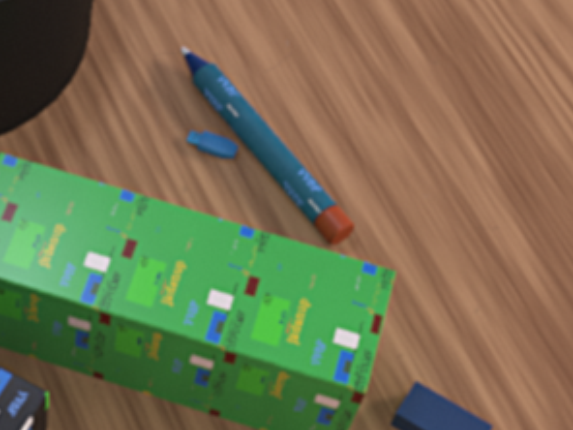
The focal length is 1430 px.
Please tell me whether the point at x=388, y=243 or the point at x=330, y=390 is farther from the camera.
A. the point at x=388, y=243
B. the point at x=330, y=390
A
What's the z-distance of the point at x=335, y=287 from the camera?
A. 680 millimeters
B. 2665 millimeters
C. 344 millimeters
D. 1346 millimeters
A
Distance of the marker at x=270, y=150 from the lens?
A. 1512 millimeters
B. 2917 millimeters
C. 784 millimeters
C
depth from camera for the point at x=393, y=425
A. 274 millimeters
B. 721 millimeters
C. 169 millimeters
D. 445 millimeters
B
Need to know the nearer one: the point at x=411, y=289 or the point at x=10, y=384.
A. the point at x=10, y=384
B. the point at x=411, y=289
A
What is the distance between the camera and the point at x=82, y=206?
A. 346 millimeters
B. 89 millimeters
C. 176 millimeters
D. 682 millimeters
D
